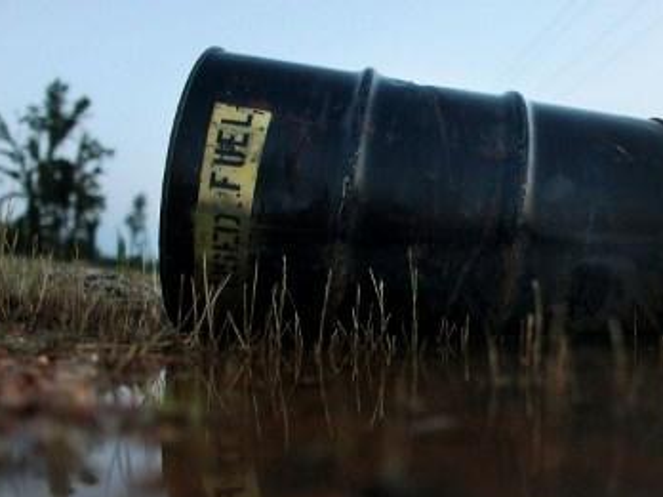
Could you estimate how far the yellow label on barrel near (227, 193) is from the camera? I need it in cm. Leave out the unit. 158
Checking: how far is the barrel rim near (168, 221) from my camera right now? I need it in cm. Leave out the unit. 160
What is the Euclidean distance between the yellow label on barrel near (227, 193) and the barrel rim near (168, 221)? I need it in cm. Leave out the unit. 11
Compute the norm of the vector from the black oil barrel near (412, 202) to the spot at pixel (212, 162). I need it in cm. Leave out the unit. 33
